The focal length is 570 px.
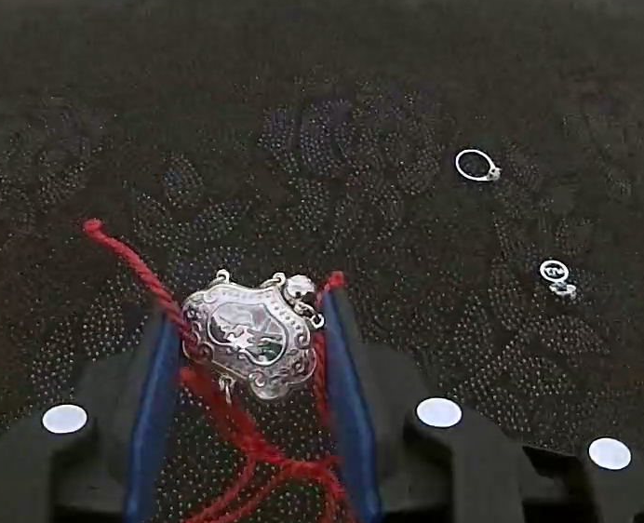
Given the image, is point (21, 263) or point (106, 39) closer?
point (21, 263)

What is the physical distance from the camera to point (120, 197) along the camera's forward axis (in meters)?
0.236

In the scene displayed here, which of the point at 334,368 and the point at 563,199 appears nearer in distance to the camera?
the point at 334,368

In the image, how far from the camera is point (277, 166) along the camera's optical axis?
0.252 meters

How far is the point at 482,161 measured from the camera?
0.266 m

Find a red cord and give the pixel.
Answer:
[270,466]

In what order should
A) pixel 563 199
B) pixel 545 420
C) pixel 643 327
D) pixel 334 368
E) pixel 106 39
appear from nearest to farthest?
pixel 334 368
pixel 545 420
pixel 643 327
pixel 563 199
pixel 106 39

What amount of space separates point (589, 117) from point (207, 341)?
264mm

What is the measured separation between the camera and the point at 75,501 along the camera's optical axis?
0.067m

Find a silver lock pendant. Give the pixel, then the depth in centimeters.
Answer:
(251,341), 11.8 centimeters

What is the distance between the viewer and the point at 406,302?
22.6 centimetres

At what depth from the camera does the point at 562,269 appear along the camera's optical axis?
0.780 ft

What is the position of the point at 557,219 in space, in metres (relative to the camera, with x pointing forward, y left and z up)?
(0.253, -0.112, 0.016)

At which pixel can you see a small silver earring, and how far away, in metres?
[558,277], 0.236 metres

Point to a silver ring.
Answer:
(476, 167)

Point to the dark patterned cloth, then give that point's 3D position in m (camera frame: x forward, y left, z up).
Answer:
(149, 140), at (0.252, 0.080, 0.055)

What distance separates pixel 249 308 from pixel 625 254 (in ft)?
0.676

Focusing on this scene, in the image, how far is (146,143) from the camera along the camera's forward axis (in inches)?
9.87

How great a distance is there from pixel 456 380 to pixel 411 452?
138mm

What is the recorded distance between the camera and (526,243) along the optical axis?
24.6cm

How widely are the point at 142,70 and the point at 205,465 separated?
19.9cm

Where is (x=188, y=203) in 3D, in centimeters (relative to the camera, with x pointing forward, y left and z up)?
(23.7, 5.7, 2.4)
